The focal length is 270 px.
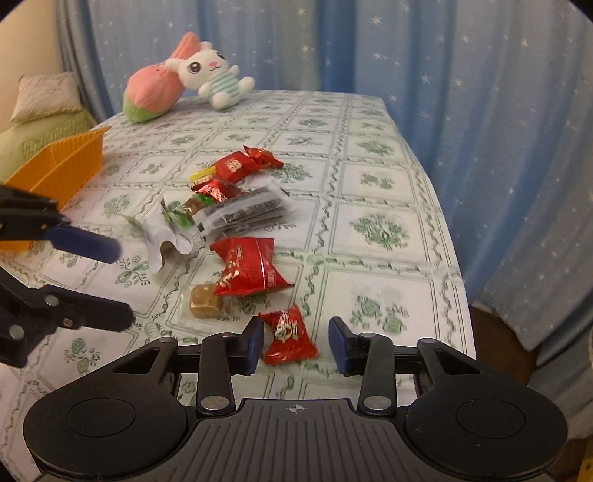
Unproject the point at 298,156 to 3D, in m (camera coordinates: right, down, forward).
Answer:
(0.003, -0.128, 0.339)

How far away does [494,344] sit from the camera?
90.7 cm

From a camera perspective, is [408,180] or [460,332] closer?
[460,332]

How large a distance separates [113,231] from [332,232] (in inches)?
8.95

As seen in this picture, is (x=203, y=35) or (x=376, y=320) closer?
(x=376, y=320)

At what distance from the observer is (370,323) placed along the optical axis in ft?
0.569

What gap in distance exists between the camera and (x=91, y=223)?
265 mm

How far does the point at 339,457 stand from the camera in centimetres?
4.1

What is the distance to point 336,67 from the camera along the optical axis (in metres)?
0.626

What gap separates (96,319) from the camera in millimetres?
115

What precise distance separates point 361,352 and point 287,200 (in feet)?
0.581

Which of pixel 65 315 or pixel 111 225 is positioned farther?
pixel 111 225

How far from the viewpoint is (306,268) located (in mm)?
210

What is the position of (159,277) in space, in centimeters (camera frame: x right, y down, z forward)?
(-11.1, 1.7, 20.6)

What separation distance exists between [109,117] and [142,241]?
146.5 centimetres

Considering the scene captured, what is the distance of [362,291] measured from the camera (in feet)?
0.629

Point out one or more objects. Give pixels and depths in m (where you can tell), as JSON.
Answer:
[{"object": "small red candy", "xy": [290, 334], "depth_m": 0.155}, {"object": "worktop", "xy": [389, 237], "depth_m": 0.230}, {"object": "orange basket", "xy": [63, 163]}]

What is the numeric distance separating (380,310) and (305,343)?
5.8cm
